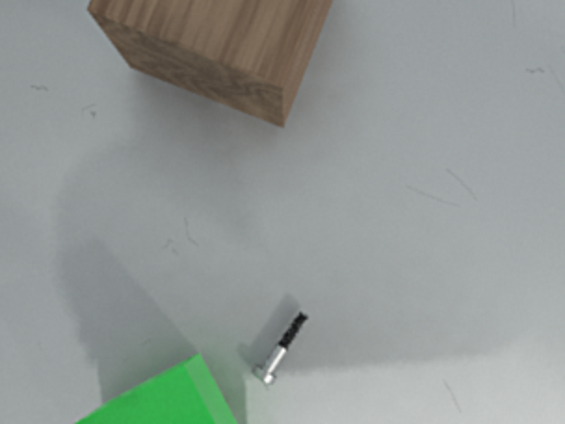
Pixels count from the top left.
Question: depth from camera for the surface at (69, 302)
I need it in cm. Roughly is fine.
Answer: 22 cm

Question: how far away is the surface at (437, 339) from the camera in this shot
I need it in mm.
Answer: 217 mm

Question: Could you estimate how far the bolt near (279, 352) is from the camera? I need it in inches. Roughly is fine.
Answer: 8 in

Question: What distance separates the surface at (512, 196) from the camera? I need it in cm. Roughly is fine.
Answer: 22 cm

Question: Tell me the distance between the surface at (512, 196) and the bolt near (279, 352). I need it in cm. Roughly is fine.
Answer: 9 cm

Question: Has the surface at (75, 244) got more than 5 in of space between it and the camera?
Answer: Yes

